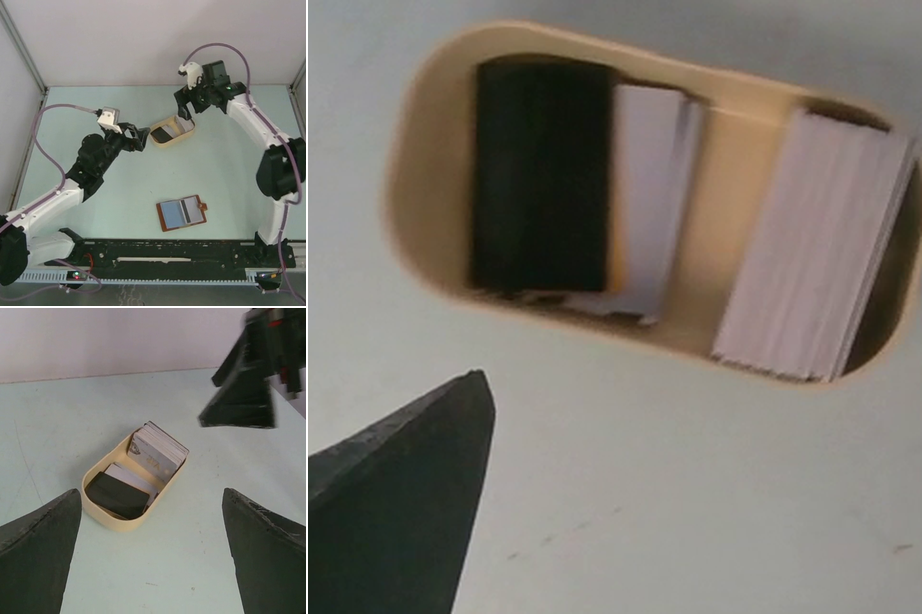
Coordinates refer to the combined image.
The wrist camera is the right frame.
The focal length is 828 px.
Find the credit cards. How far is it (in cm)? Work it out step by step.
Location: (814, 245)
Edges: (772, 374), (860, 125)
Size in the image = sqrt((860 - 772)^2 + (374 - 125)^2) = 264 px
Real size: about 8.5 cm
Depth = focal length * real size / size in the image = 828 * 8.5 / 264 = 26.7 cm
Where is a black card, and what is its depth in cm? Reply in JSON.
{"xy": [538, 172], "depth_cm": 30.7}
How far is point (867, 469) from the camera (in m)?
0.327
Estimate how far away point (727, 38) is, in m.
0.322
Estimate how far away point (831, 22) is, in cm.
32.2
